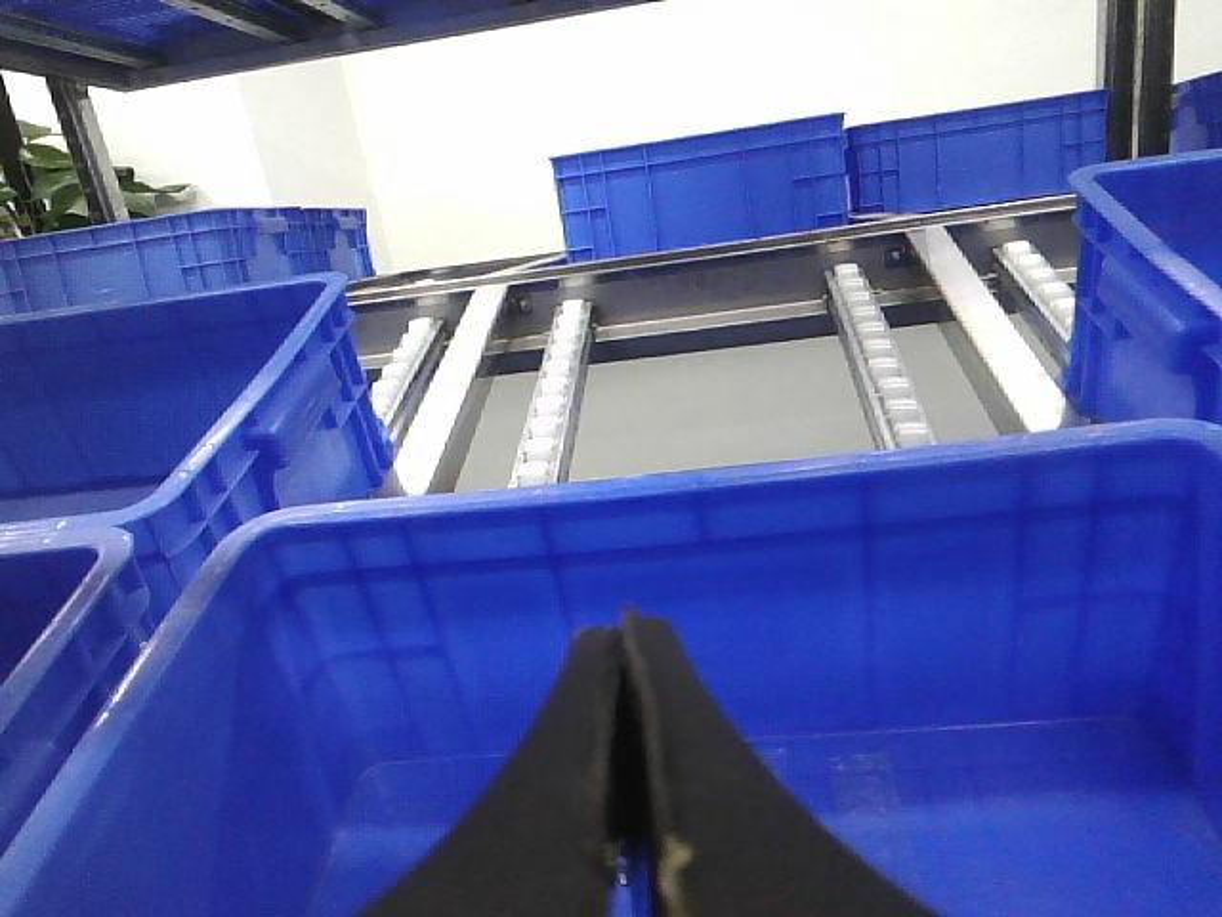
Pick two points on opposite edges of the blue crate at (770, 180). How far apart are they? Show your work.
Physical size ≈ 41.9 cm
Edge pixels: (562, 212), (843, 168)
Apparent size = √((843 - 562)² + (212 - 168)²) = 284 px
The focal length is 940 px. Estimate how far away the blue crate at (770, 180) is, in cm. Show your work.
Distance from the camera = focal length × physical size / apparent size = 940 × 41.9 / 284 = 138.7 cm
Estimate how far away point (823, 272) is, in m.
1.045
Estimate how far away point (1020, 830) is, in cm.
42.1
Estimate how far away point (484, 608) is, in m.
0.446
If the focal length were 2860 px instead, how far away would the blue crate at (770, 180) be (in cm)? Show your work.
Distance from the camera = focal length × physical size / apparent size = 2860 × 41.9 / 284 = 422.0 cm
